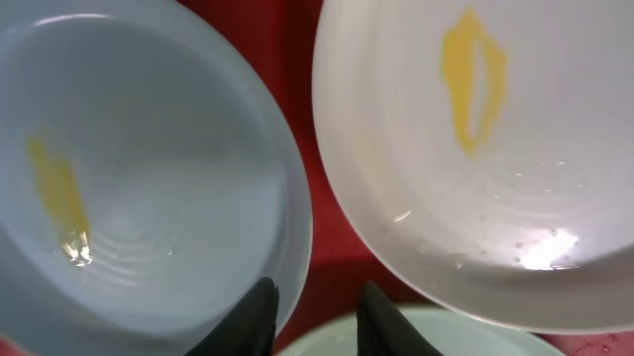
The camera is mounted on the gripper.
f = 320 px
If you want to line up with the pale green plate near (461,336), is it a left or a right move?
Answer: right
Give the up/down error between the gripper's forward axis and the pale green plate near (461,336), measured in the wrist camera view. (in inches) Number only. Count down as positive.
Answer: 2.5
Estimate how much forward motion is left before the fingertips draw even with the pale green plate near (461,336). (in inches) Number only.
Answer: 1.5
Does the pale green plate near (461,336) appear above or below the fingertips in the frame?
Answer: below
